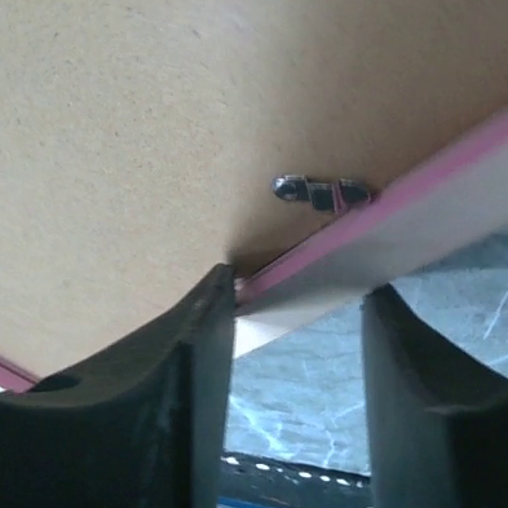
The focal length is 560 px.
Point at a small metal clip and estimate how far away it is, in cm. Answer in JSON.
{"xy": [335, 197], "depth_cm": 13.0}
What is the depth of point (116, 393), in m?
0.066
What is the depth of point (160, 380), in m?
0.076
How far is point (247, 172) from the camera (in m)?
0.132
